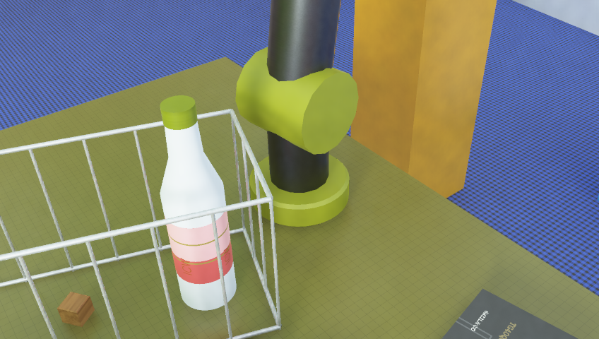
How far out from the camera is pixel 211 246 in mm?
569

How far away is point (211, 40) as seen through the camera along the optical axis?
2.70 meters

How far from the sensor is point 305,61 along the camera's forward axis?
2.040ft

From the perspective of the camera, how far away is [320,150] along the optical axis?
66.4 centimetres

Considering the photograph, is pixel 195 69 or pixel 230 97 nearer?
pixel 230 97

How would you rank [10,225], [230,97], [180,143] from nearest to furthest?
[180,143], [10,225], [230,97]

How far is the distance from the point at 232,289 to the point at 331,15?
30.6 cm

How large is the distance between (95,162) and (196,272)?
1.108 ft

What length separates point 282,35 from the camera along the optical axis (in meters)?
0.61

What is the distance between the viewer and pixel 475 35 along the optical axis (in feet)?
4.74

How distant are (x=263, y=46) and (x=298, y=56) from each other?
207.3 centimetres

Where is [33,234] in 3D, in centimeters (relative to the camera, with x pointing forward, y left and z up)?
(72.0, 32.6, -7.9)

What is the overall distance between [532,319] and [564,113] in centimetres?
174.7

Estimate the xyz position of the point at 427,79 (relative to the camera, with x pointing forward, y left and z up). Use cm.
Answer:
(140.7, -30.7, 21.6)

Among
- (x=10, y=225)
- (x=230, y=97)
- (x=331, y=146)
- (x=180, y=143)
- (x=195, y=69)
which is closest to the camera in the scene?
(x=180, y=143)

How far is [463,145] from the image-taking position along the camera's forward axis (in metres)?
1.65

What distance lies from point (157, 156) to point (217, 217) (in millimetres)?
325

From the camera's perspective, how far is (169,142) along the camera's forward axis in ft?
1.69

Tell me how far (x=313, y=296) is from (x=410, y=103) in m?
0.90

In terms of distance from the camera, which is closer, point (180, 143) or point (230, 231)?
point (180, 143)

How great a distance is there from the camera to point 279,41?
0.62m

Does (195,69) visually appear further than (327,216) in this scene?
Yes

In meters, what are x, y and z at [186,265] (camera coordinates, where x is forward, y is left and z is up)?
(0.580, 0.112, -0.094)
